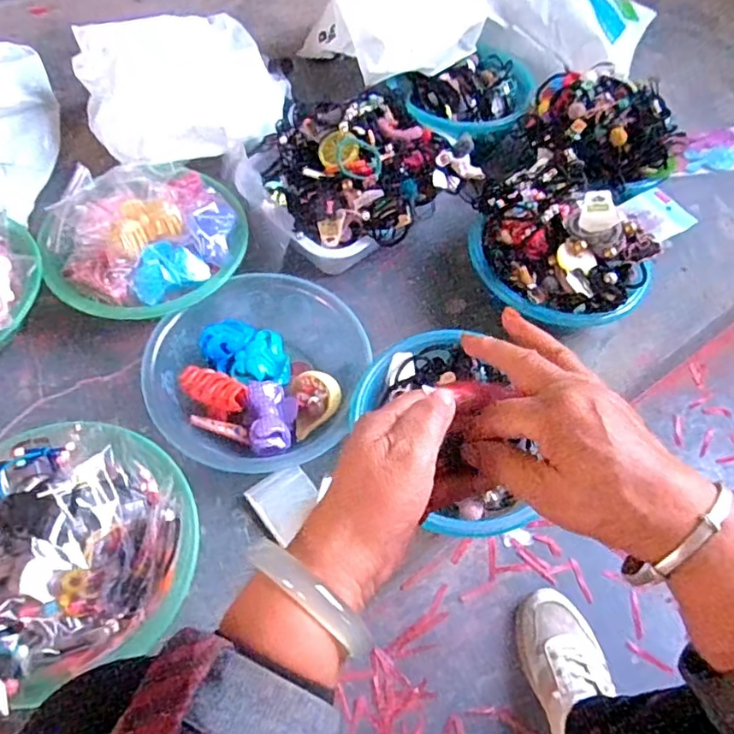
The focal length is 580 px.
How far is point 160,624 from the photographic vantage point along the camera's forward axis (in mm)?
509

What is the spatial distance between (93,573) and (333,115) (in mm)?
600

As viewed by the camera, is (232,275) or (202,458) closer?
(202,458)

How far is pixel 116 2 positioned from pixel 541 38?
76.4cm

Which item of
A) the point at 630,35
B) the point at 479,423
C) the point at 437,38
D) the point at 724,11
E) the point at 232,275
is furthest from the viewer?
the point at 724,11

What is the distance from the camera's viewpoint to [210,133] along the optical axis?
77.2 centimetres

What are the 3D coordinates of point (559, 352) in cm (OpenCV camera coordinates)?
(10.8, -0.8, 32.8)

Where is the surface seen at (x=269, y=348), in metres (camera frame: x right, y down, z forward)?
(-0.113, -0.021, 0.682)

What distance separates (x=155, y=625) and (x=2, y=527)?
0.502ft

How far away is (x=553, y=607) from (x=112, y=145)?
850 millimetres

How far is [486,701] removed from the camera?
28.04 inches

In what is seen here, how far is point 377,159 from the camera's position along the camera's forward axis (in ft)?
2.37

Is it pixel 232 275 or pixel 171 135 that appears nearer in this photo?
pixel 232 275

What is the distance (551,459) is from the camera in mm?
281

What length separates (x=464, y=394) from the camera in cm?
33.6

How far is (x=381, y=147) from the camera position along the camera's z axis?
736 millimetres

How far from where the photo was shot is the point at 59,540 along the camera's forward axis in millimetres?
492

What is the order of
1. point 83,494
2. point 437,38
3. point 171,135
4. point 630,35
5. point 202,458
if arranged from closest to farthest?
point 83,494
point 202,458
point 171,135
point 437,38
point 630,35

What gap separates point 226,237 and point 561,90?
0.50 m

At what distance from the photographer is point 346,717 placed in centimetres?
68.8

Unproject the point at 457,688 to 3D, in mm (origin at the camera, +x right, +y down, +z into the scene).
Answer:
(110, 393, 714)

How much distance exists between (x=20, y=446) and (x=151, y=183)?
0.35 meters

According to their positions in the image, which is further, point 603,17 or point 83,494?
point 603,17
